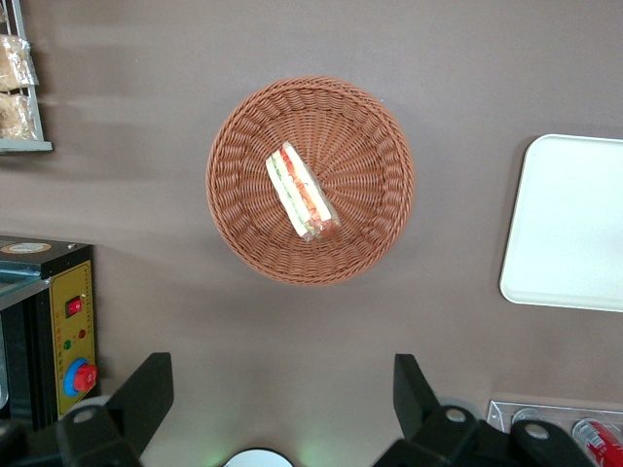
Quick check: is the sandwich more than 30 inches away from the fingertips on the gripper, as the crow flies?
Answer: no
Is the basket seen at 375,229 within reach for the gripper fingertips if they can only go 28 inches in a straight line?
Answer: yes
